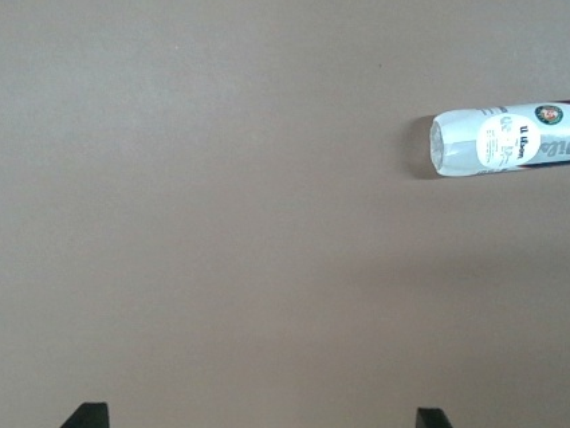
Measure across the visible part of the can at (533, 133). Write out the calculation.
Physical size: about 7.0 cm
Edges: (531, 104), (537, 166)
Apparent size = sqrt((537 - 531)^2 + (166 - 104)^2) = 62 px
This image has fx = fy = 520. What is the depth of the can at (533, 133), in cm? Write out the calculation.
Depth = focal length * physical size / apparent size = 520 * 7.0 / 62 = 58.7 cm
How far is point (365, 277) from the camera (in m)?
0.670
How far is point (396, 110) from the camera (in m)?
0.628
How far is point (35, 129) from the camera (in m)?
0.629
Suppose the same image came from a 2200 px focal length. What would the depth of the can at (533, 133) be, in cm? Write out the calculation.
Depth = focal length * physical size / apparent size = 2200 * 7.0 / 62 = 248.4 cm
